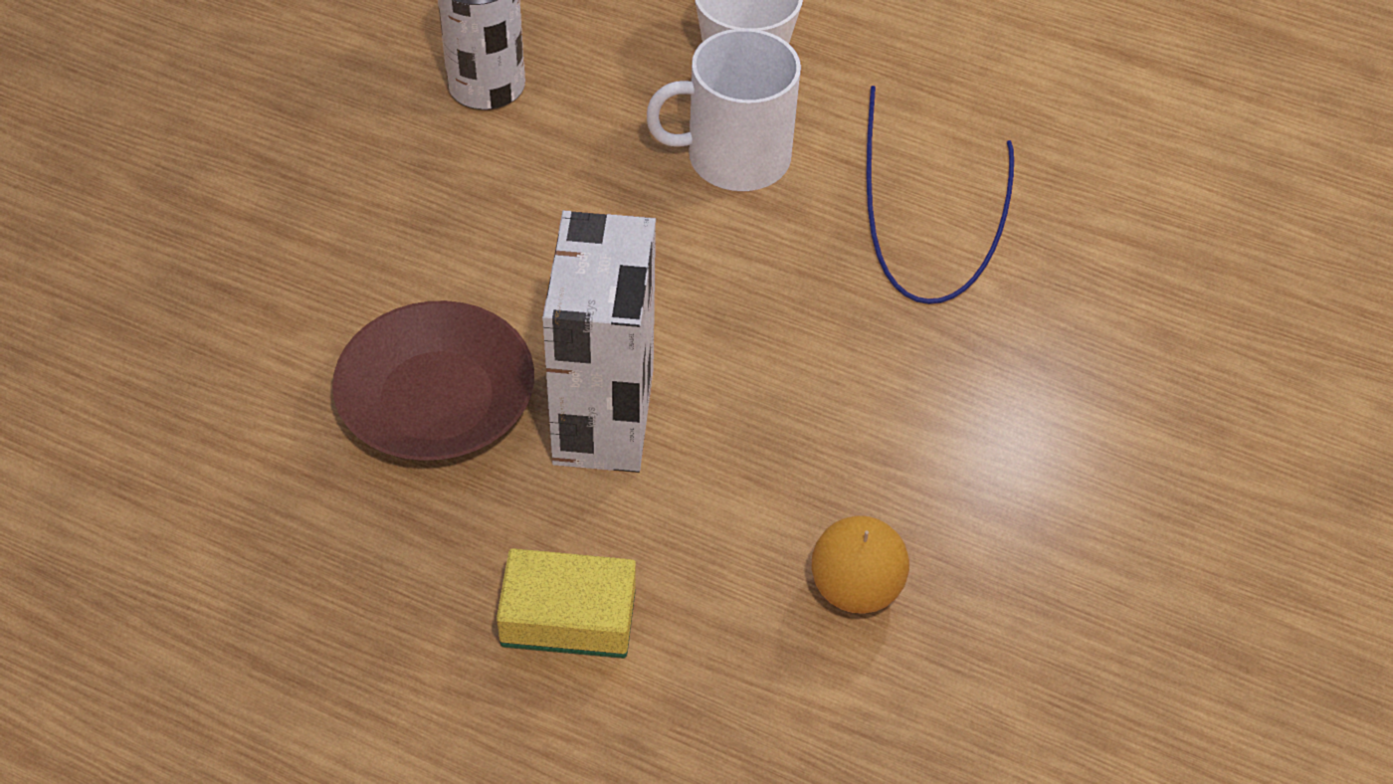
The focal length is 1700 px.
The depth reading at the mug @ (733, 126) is 1.34 metres.
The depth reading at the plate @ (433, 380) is 1.26 metres.
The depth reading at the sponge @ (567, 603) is 1.11 metres.
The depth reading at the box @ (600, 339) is 1.10 metres.
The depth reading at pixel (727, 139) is 1.35 metres.
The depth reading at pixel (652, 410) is 1.26 metres.
